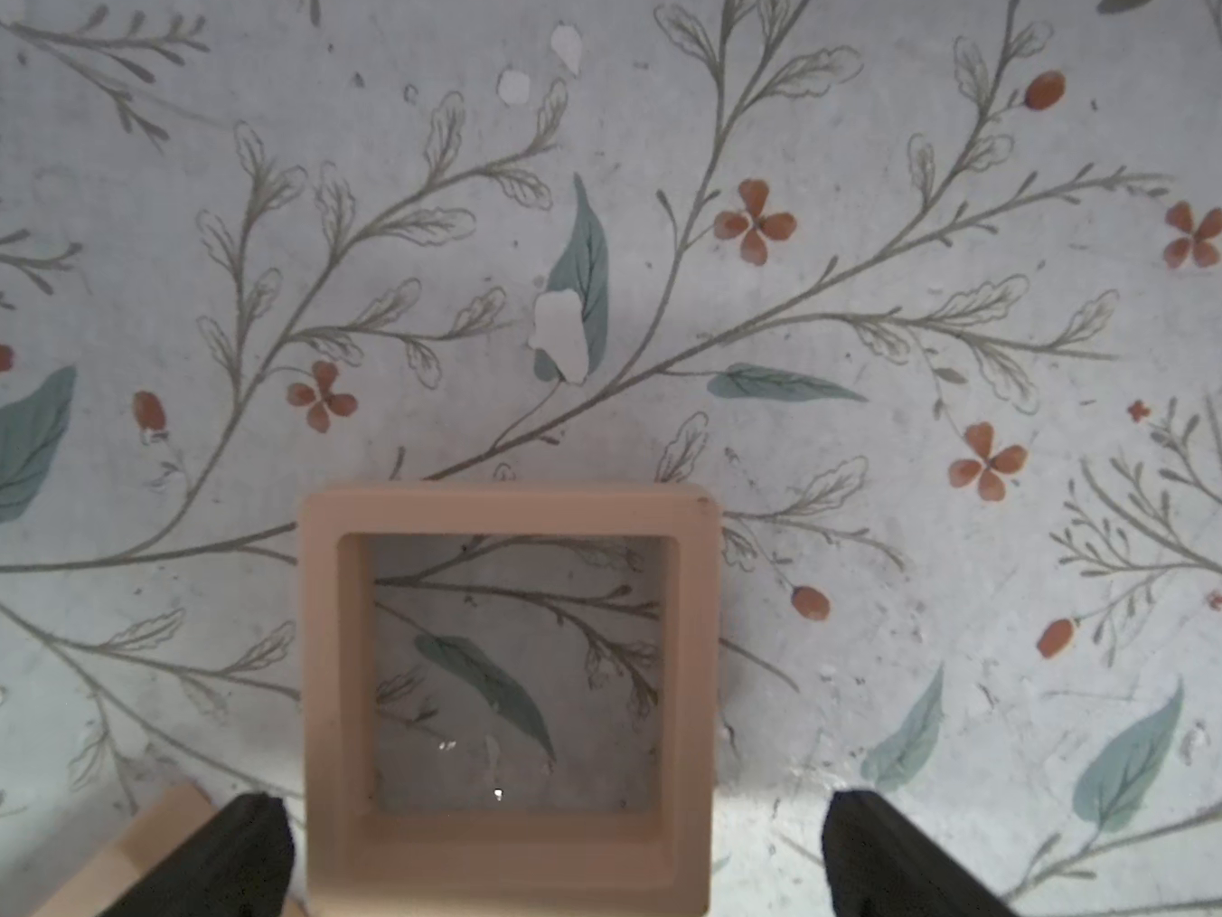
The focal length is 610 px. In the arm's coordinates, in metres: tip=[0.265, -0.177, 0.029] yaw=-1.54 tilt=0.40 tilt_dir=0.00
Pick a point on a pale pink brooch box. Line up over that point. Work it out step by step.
Pale pink brooch box: pixel (507, 694)
Where the gripper would land: (572, 751)
Offset right in the picture ≈ -0.012 m
Offset up in the picture ≈ 0.010 m
Picture right, in the arm's axes = (cos(yaw), sin(yaw)) = (cos(-1.54), sin(-1.54)) = (0.031, -1.000)
Picture up, in the arm's axes = (-sin(yaw), cos(yaw)) = (1.000, 0.031)
Move = offset right · picture right + offset up · picture up = -0.012 · (0.031, -1.000) + 0.010 · (1.000, 0.031) = (0.010, 0.012) m
Goal = tip + move = (0.265, -0.177) + (0.010, 0.012) = (0.275, -0.165) m
Length of the move = √(0.010² + 0.012²) = 0.016 m
Lined up already (within 0.02 m)? 0.016 < 0.02, so yes
